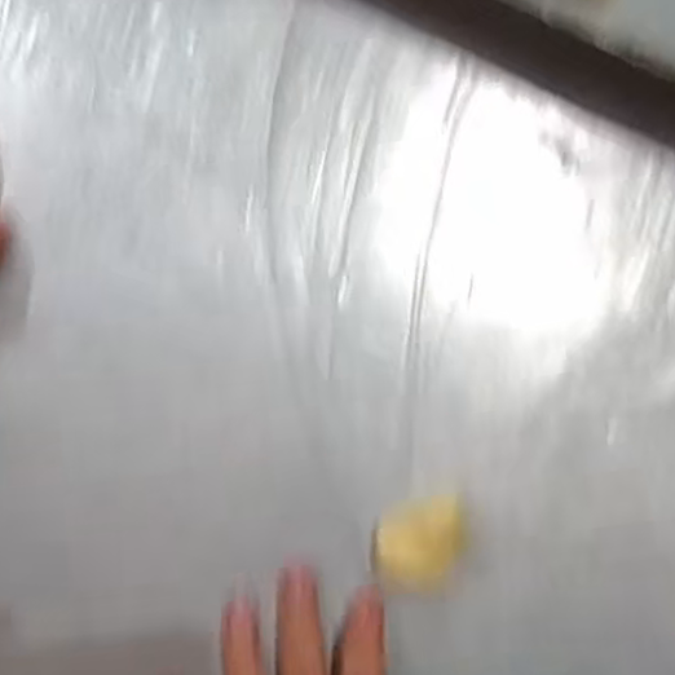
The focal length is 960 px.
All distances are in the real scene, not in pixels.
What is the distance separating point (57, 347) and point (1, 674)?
13.8cm

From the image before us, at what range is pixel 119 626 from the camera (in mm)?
416

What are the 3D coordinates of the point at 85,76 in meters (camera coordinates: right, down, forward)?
(-0.113, -0.118, 0.427)

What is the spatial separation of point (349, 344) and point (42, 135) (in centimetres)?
16.6

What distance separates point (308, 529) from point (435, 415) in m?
0.075

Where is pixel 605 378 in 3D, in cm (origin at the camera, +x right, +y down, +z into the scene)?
(12.0, 1.8, 43.1)

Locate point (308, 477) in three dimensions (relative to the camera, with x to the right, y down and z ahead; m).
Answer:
(-0.013, 0.060, 0.420)

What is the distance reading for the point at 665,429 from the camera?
430 millimetres

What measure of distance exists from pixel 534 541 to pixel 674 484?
67 mm

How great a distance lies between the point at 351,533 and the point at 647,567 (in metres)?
0.131

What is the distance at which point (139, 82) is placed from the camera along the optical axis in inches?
16.86

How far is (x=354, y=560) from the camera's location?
16.42 inches

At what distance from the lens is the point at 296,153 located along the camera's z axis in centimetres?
43.0

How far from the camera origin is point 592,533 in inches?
16.85

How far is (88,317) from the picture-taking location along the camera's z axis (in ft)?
1.382

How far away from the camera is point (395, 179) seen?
432 millimetres

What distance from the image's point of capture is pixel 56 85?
0.426 metres

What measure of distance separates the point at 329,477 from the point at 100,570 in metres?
0.106
